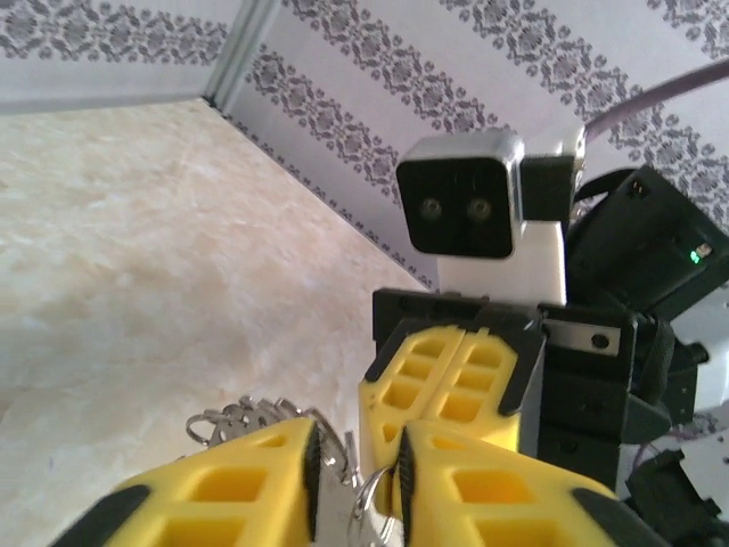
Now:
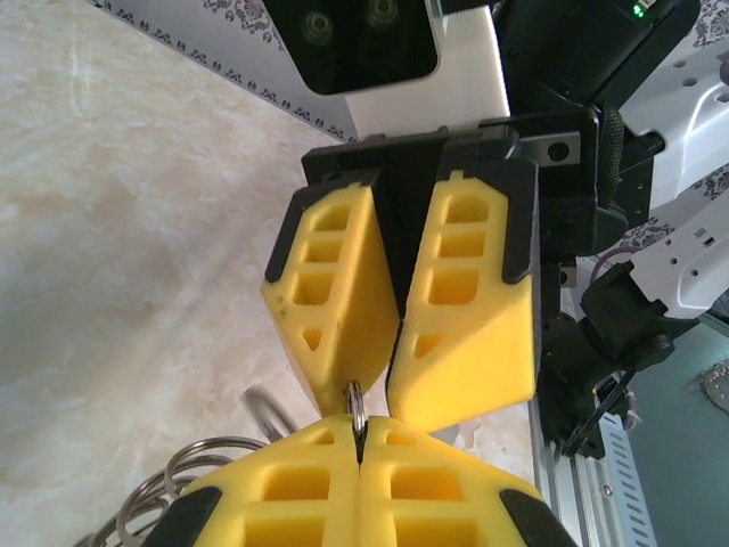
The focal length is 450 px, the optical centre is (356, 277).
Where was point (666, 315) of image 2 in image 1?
[719, 517]
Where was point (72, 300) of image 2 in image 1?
[158, 372]
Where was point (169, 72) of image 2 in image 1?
[271, 181]
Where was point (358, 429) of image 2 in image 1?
on the gripper
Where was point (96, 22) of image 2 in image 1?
[221, 131]
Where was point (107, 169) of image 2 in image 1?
[208, 256]
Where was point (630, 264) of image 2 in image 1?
[680, 453]
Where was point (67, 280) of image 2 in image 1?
[158, 353]
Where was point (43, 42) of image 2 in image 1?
[180, 141]
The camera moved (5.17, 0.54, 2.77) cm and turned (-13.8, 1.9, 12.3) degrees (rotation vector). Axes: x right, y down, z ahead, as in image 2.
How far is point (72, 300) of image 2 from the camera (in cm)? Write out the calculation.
Match in image 1: (158, 372)
Lens distortion: small
Corrected for the turn = (158, 372) rotated by (13.8, -1.9, -12.3) degrees = (160, 304)
Shift in x = 160 - 72 = 88 px
Pixels from centre = 160 - 356 = -196 px
Depth = (focal length * move right - pixels from centre * move ahead) / shift = (450 * 5.17 - (-196) * 2.77) / 88 = (2326.5 - (-542.92)) / 88 = 2869.42 / 88 = 32.6 cm
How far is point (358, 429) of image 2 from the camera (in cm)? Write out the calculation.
Match in image 1: it moves with the camera, so can't triangulate
Estimated depth ≈ 8.5 cm
